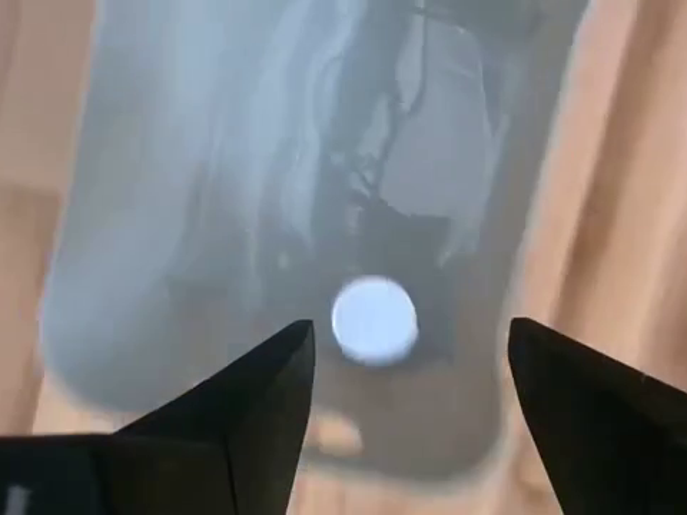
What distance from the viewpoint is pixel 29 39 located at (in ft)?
0.706

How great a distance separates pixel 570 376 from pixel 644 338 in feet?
0.521

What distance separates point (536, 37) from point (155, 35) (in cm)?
16.7

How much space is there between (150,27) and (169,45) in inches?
0.45

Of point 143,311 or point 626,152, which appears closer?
point 626,152

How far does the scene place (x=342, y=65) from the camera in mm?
202

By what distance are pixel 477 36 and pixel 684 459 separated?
0.619 ft

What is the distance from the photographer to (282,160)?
207 millimetres

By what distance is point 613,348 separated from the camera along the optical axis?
20.1cm

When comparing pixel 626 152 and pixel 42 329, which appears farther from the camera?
pixel 42 329

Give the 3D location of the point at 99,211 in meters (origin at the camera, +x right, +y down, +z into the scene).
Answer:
(-0.110, -0.021, 0.217)

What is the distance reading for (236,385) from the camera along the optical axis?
73mm

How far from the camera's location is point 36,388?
226 mm

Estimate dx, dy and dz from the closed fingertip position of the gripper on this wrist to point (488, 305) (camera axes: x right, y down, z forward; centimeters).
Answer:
(4.7, 0.3, 9.6)

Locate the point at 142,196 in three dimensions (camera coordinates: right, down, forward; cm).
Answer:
(-9.0, -2.7, 21.5)

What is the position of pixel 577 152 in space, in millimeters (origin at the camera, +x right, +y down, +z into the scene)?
(103, -46, 197)

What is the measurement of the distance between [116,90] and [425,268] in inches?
6.26

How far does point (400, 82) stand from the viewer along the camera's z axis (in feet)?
0.659

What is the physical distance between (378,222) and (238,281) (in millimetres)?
69

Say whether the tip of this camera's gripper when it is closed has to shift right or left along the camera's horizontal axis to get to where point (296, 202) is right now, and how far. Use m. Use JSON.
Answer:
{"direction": "left", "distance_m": 0.039}

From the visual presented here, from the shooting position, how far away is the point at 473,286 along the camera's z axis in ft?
0.671

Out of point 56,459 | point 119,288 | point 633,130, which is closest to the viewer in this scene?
point 56,459

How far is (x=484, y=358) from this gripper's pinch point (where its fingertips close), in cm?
11.1

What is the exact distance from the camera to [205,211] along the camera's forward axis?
0.212 meters

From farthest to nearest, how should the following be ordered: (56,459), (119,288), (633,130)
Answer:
1. (119,288)
2. (633,130)
3. (56,459)

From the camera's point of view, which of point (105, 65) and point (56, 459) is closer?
point (56, 459)

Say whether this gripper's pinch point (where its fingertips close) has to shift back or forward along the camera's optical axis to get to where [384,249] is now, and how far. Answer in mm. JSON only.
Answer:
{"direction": "forward", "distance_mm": 98}
